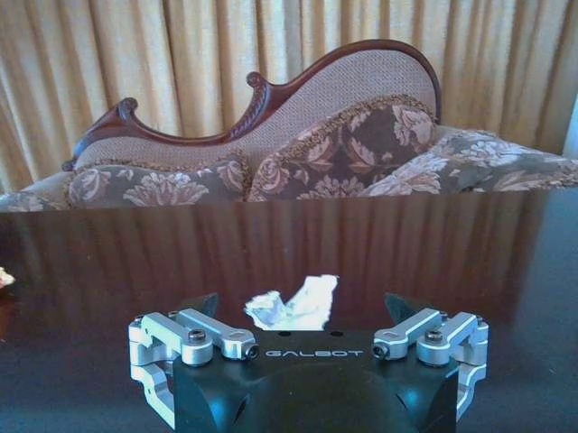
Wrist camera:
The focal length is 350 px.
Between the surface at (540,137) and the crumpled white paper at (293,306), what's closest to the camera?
The crumpled white paper at (293,306) is closer.
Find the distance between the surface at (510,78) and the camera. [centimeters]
Approximately 203.4 centimeters.
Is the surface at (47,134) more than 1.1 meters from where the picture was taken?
Yes.
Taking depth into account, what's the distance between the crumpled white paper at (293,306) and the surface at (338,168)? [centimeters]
They're about 114.4 centimeters apart.
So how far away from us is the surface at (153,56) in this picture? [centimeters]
The camera is 192.5 centimeters from the surface at (153,56).
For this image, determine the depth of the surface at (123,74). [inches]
That's 77.8 inches.
